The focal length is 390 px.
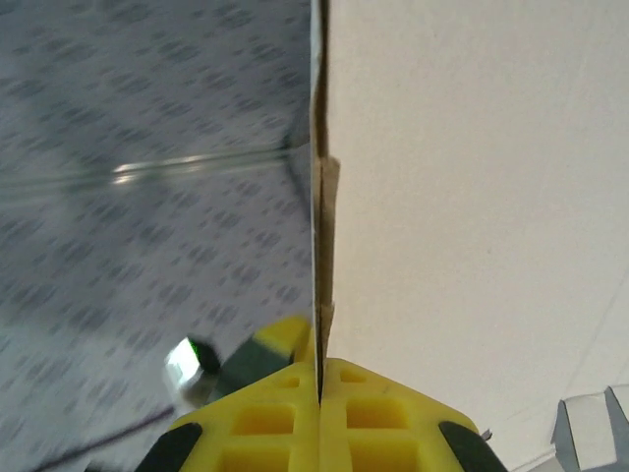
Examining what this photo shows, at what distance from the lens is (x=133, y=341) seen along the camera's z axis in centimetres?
59.9

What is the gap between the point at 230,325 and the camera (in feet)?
2.181

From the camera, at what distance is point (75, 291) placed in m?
0.599

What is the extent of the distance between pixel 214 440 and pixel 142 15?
527 mm

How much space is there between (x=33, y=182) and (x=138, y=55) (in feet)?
0.991

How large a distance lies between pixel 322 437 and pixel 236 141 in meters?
0.752

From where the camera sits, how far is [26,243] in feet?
1.969

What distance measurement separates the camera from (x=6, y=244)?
1.938 ft

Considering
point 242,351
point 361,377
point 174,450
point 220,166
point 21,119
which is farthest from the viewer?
point 220,166

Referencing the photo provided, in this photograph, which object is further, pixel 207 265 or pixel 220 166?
pixel 220 166

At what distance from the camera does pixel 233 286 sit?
69.5 cm

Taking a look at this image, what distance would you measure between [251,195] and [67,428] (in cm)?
48.5

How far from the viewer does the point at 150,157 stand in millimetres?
704

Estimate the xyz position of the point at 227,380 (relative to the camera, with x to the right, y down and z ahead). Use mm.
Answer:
(-61, 99, 264)

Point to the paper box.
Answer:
(472,186)

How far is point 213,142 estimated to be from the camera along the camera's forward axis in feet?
2.405

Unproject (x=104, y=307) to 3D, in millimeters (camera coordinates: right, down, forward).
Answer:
(-335, 112, 605)

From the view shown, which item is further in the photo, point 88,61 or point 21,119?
point 21,119
